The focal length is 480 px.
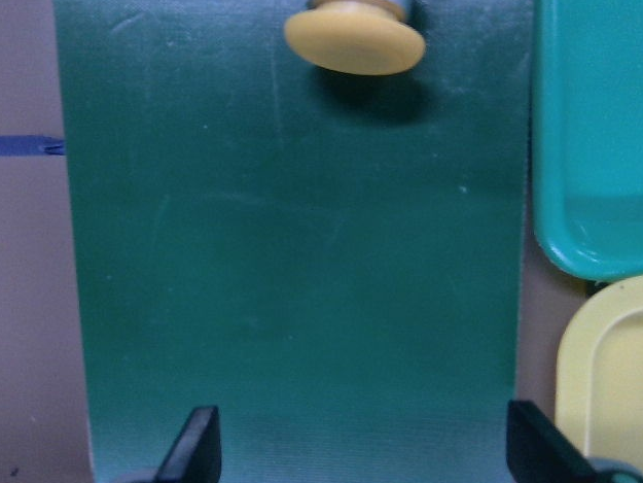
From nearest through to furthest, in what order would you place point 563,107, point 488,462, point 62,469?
point 488,462 < point 563,107 < point 62,469

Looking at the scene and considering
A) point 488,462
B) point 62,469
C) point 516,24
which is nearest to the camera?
point 516,24

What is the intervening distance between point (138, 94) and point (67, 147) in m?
0.030

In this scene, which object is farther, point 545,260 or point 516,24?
point 545,260

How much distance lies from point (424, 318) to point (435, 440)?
43mm

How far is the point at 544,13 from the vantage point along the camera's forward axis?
18.0 centimetres

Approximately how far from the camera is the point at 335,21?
0.126 m

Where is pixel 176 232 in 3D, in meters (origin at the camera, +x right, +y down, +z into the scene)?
(-0.048, -0.003, 0.160)

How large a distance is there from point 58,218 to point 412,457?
19.8cm

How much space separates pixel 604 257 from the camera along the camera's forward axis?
0.192 meters

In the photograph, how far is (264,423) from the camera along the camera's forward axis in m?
0.167

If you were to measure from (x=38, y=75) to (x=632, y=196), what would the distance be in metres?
0.280

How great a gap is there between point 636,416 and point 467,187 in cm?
16.0

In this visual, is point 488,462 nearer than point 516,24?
No

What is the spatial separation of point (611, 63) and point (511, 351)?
0.448 feet

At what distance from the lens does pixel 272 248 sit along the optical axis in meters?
0.158

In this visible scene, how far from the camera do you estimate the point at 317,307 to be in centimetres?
15.9

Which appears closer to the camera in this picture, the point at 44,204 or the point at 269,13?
the point at 269,13

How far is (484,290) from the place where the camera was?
153mm

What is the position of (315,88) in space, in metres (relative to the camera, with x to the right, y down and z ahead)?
(-0.002, -0.048, 0.149)

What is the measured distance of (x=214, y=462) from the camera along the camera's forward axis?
0.139 meters

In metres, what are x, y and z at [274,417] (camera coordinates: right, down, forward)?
(-0.016, 0.061, 0.166)

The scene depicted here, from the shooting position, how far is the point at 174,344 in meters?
0.166
